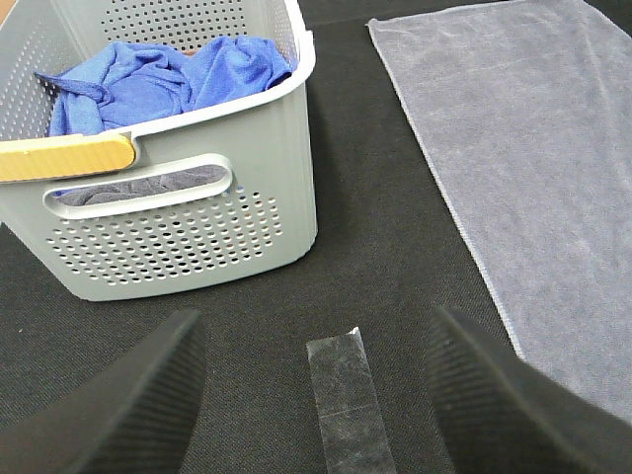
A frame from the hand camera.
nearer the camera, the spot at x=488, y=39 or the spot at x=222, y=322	The spot at x=222, y=322
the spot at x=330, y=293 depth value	16.1 inches
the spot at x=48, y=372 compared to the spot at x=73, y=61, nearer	The spot at x=48, y=372
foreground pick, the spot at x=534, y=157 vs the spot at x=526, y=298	The spot at x=526, y=298
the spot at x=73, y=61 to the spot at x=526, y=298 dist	21.0 inches
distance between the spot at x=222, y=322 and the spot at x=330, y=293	3.6 inches
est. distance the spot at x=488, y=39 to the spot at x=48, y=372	23.9 inches
